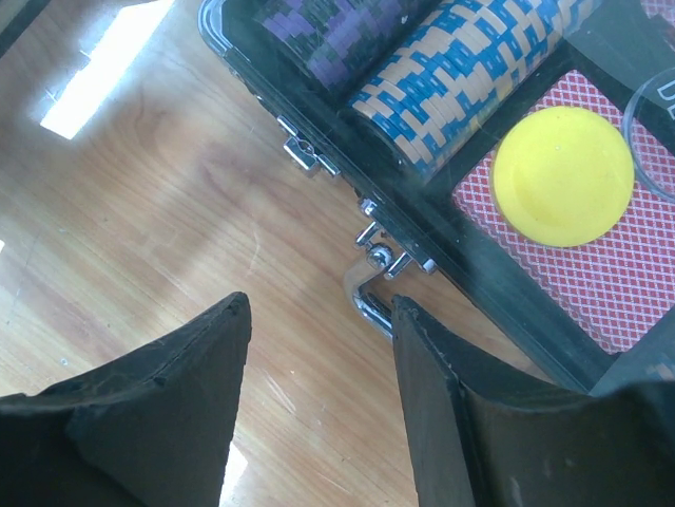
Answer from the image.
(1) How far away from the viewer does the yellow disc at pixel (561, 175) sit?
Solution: 15.8 cm
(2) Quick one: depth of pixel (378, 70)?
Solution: 14.9 cm
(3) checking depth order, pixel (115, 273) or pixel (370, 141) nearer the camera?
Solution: Pixel (370, 141)
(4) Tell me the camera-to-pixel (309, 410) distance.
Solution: 19.4 cm
